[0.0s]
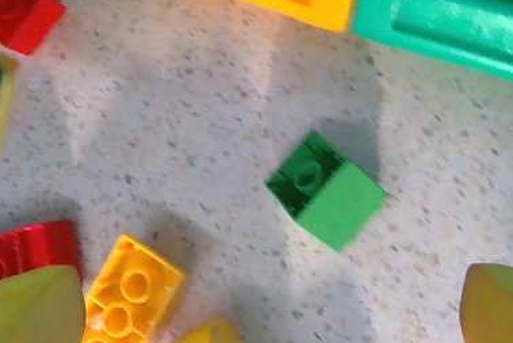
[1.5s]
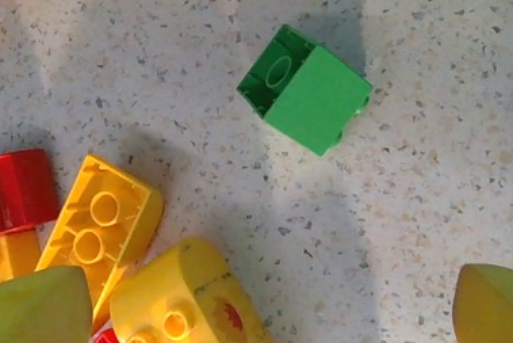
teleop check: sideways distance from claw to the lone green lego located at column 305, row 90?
0.5 inches right
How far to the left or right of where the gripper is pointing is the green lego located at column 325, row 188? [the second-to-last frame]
0.8 inches right
